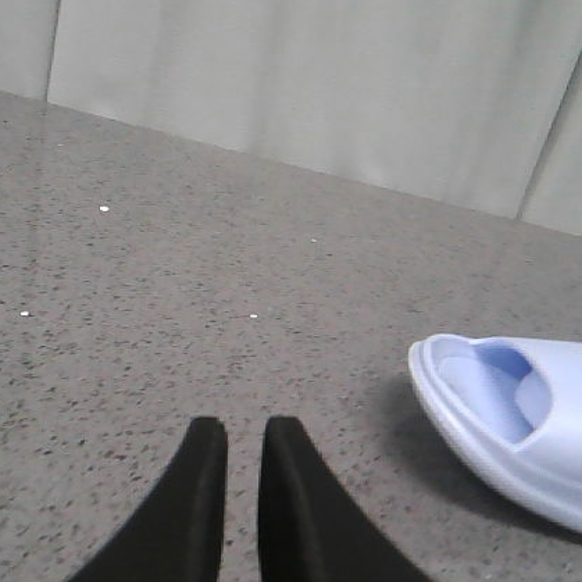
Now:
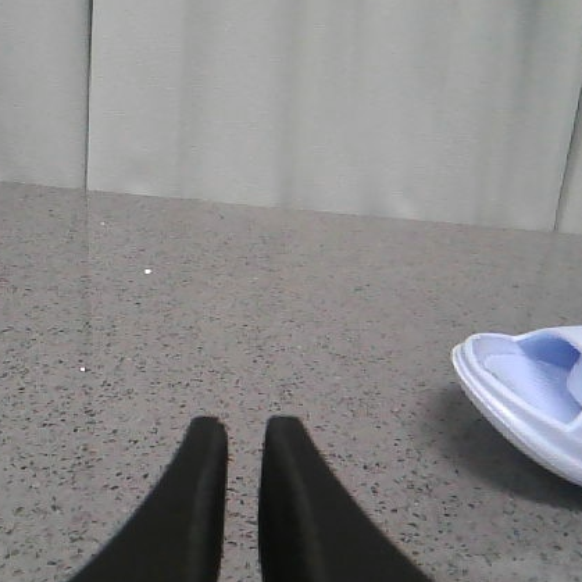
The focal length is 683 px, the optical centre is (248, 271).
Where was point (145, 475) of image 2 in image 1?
[81, 442]
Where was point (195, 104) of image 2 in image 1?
[175, 30]
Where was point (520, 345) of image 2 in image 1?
[475, 348]
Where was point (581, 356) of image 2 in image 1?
[534, 371]
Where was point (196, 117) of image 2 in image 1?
[175, 44]
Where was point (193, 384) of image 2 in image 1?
[141, 344]
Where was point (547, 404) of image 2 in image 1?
[496, 419]
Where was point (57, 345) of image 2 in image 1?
[0, 281]
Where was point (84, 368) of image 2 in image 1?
[26, 313]
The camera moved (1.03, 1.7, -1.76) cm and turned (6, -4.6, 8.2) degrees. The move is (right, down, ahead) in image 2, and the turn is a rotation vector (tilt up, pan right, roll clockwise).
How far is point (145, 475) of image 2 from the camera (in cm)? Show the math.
In image 1: (81, 442)
Lens distortion: small
Corrected for the turn = (81, 442) rotated by (-6, 4.6, -8.2) degrees = (165, 536)
Parallax in y = 536 - 475 = 61 px
Pixels from centre = 536 - 271 = 265 px
Depth = (focal length * move down - pixels from centre * move ahead) / parallax = (683 * 1.7 - 265 * (-1.76)) / 61 = (1161.1 - (-466.4)) / 61 = 1627.5 / 61 = 26.7 cm
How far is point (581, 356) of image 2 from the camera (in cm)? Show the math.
In image 1: (534, 371)
Lens distortion: small
Corrected for the turn = (534, 371) rotated by (-6, 4.6, -8.2) degrees = (624, 402)
Parallax in y = 402 - 356 = 46 px
Pixels from centre = 402 - 271 = 131 px
Depth = (focal length * move down - pixels from centre * move ahead) / parallax = (683 * 1.7 - 131 * (-1.76)) / 46 = (1161.1 - (-230.56)) / 46 = 1391.66 / 46 = 30.3 cm
